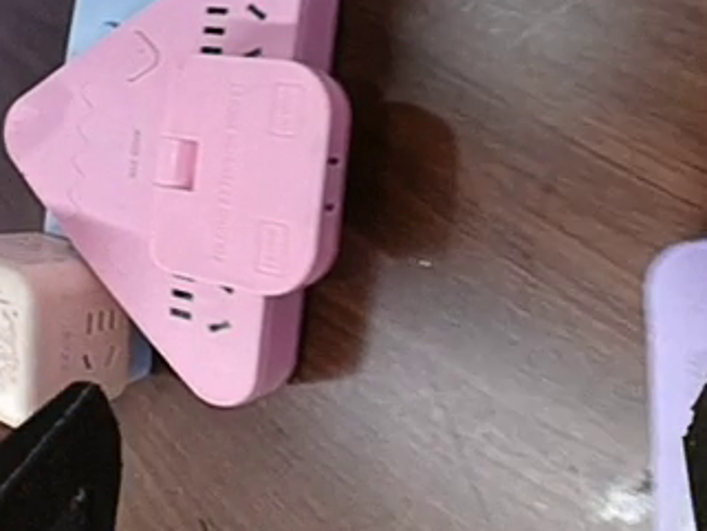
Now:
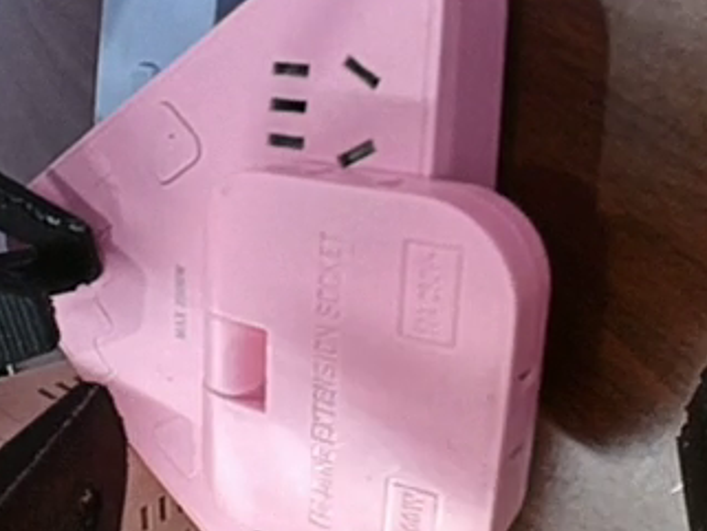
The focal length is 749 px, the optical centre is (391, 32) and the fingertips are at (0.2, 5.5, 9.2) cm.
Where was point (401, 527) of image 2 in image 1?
[266, 250]
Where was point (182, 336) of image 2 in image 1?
[134, 176]
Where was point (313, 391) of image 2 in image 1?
[221, 172]
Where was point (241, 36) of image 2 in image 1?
out of view
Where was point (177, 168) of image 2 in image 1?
[141, 70]
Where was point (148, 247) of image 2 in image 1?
[115, 123]
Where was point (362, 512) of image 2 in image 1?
[244, 244]
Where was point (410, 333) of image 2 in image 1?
[275, 132]
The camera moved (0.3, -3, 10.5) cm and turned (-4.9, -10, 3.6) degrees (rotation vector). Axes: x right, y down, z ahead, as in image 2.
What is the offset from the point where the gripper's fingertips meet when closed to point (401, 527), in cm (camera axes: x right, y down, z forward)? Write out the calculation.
Match in image 1: (266, 250)
Lens distortion: too large to triangulate
Estimated depth ≈ 9.3 cm
Right of the camera ≈ 0.1 cm
Down from the camera ≈ 7.2 cm
Offset = (right, down, depth) - fingertips = (0.1, 7.2, 9.3) - (0.2, 5.5, 9.2) = (-0.1, 1.7, 0.1) cm
Would closing now pinch that exact spot? maybe
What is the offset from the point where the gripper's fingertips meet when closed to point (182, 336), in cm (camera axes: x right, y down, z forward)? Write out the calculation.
Match in image 1: (134, 176)
Lens distortion: noticeable, but triangulation still works here
Without the rotation = (134, 176) rotated by (4.9, 10, -3.6) degrees = (282, 117)
Parallax in y = 117 - 336 = -219 px
Pixels from centre = 117 - 32 = 85 px
Depth = (focal length × move down - pixels from centre × move ahead) / parallax = (749 × (-3) - 85 × 10.5) / (-219) = (-2247 - 892.5) / (-219) = -3139.5 / (-219) = 14.3 cm
Right of the camera ≈ -4.4 cm
Down from the camera ≈ 6.3 cm
Offset = (right, down, depth) - fingertips = (-4.4, 6.3, 14.3) - (0.2, 5.5, 9.2) = (-4.6, 0.8, 5.1) cm
Would closing now pinch that exact spot? no
